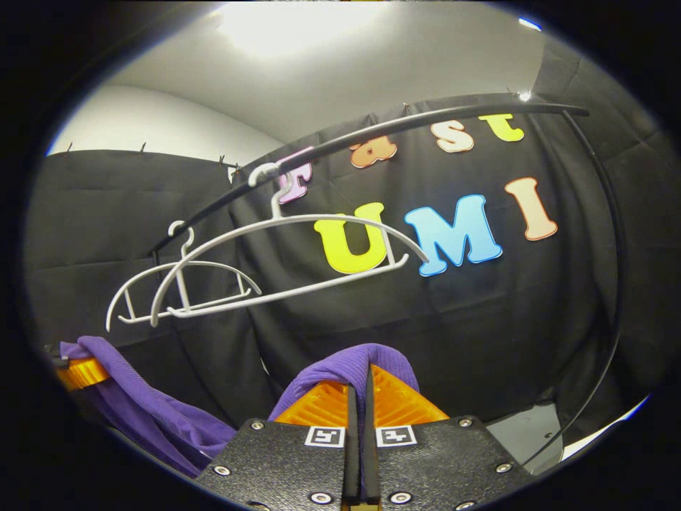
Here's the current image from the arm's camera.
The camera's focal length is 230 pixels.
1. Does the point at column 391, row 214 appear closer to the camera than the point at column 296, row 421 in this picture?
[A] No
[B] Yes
[A]
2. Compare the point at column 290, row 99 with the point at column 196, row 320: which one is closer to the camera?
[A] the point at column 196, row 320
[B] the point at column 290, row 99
[A]
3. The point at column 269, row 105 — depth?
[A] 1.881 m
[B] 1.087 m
[A]
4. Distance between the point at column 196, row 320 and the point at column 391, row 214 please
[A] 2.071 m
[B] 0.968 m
[B]
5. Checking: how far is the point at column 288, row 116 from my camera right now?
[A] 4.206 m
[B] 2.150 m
[B]
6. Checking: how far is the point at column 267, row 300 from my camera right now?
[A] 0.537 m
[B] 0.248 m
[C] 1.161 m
[B]
